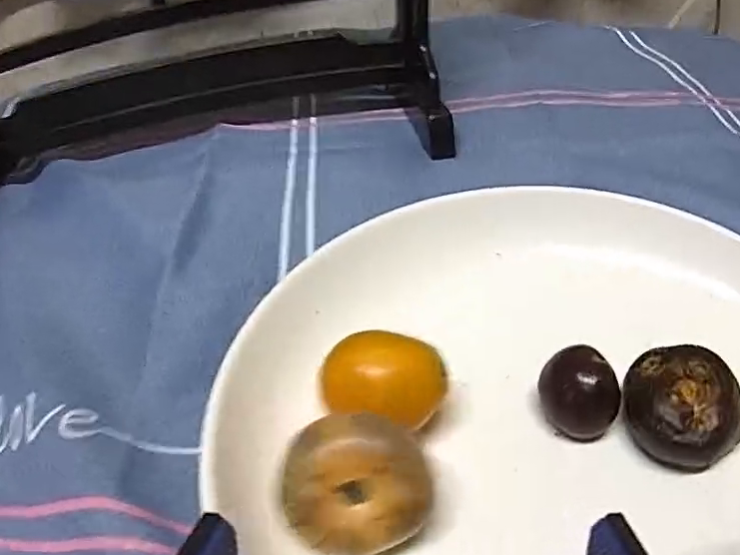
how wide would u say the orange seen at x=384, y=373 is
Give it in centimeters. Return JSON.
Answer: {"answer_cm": 2.6}
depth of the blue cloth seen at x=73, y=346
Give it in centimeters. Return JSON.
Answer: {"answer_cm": 24.9}
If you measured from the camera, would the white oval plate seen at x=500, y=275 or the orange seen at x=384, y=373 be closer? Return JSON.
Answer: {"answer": "orange"}
